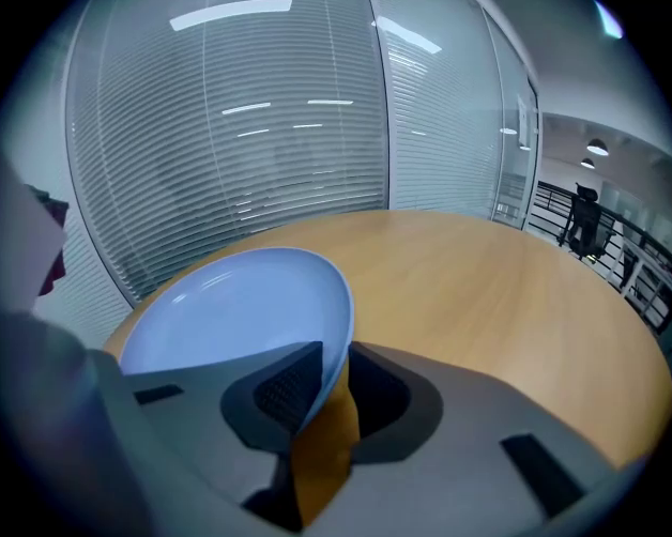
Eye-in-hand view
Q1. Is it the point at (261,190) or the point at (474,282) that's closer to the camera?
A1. The point at (474,282).

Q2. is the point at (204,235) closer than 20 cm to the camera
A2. No.

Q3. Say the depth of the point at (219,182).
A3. About 36.7 cm.

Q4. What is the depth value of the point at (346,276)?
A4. About 21.4 cm.

